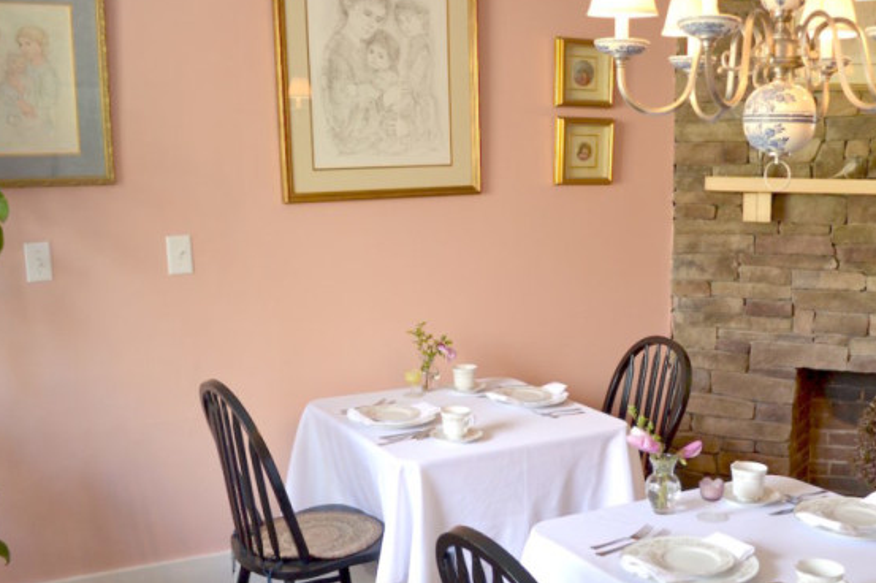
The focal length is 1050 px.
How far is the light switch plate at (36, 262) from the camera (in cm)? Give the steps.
Edge pixels: (37, 241), (37, 282)
True span: about 11.6 cm
Span in pixels = 282 - 241 = 41 px
Distance from the camera = focal length * true span / span in pixels = 1050 * 11.6 / 41 = 297.1 cm
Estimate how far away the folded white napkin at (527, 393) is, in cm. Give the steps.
Edge pixels: (487, 396), (569, 394)
True span: about 26.0 cm
Span in pixels = sqrt((569 - 487)^2 + (396 - 394)^2) = 82 px
Distance from the camera = focal length * true span / span in pixels = 1050 * 26.0 / 82 = 332.9 cm
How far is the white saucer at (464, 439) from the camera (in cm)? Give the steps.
Edge pixels: (428, 434), (485, 436)
True span: about 15.6 cm
Span in pixels = sqrt((485 - 428)^2 + (436 - 434)^2) = 57 px
Distance from the camera = focal length * true span / span in pixels = 1050 * 15.6 / 57 = 287.4 cm
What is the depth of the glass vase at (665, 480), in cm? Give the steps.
Edge pixels: (661, 454), (665, 514)
True span: about 13.4 cm
Span in pixels = sqrt((665 - 661)^2 + (514 - 454)^2) = 60 px
Distance from the camera = focal length * true span / span in pixels = 1050 * 13.4 / 60 = 234.5 cm
